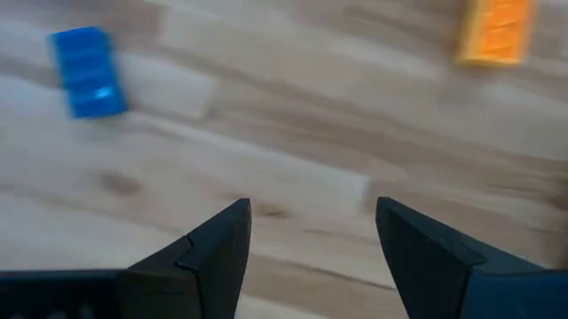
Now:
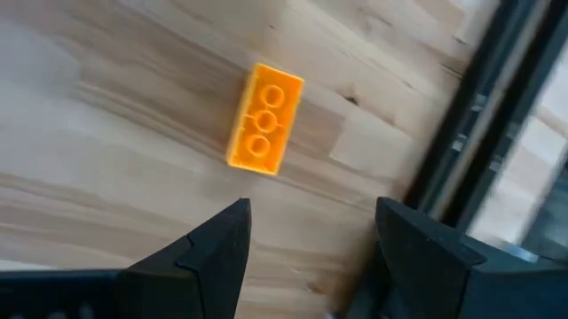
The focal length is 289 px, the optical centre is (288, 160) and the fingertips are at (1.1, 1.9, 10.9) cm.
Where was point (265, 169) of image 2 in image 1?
[504, 57]
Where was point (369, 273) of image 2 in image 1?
out of view
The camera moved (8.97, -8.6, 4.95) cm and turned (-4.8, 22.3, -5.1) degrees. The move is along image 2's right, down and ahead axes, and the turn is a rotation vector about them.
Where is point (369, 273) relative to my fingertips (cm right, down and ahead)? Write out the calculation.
In image 1: out of view, so can't triangulate
Estimated depth ≈ 26.7 cm
Right of the camera = (x − centre x) × depth ÷ focal length = (369 − 288) × 26.7 ÷ 289 = 7.5 cm
Down from the camera = (y − centre y) × depth ÷ focal length = (273 − 160) × 26.7 ÷ 289 = 10.4 cm
From the fingertips = (right, down, depth) − fingertips = (7.5, 10.4, 26.7) − (1.1, 1.9, 10.9) = (6.4, 8.5, 15.8) cm
Between the fingers? no
